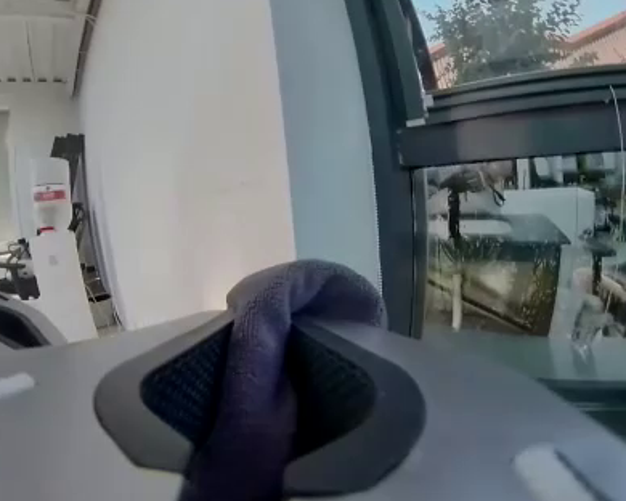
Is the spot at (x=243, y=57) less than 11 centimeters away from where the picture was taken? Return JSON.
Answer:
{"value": false}
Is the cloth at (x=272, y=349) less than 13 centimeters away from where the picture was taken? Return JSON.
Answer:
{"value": true}
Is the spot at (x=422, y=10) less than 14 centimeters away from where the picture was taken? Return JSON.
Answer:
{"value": false}
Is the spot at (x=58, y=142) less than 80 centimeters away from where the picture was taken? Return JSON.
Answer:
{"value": false}
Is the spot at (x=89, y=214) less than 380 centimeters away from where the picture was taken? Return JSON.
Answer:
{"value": true}
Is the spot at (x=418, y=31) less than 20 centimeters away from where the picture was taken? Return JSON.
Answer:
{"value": false}
